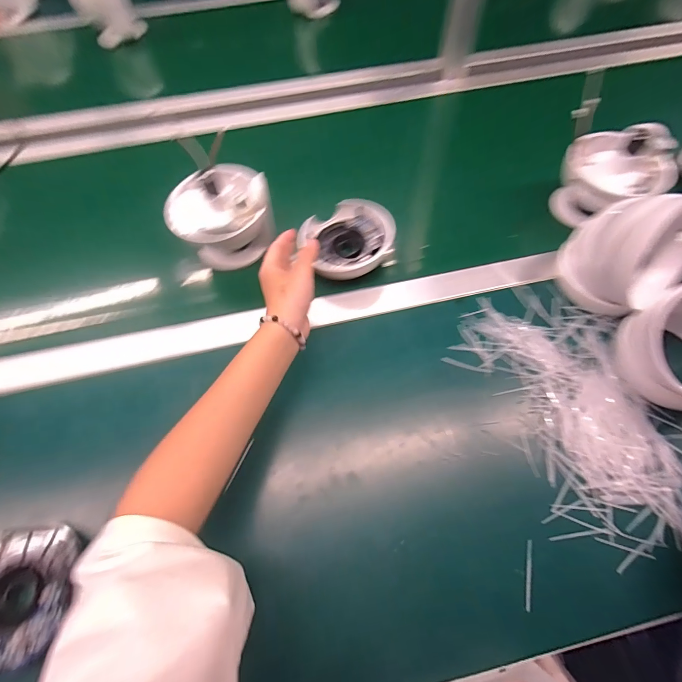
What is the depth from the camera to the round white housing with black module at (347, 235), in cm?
46.1
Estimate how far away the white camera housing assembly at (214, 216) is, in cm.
45.4
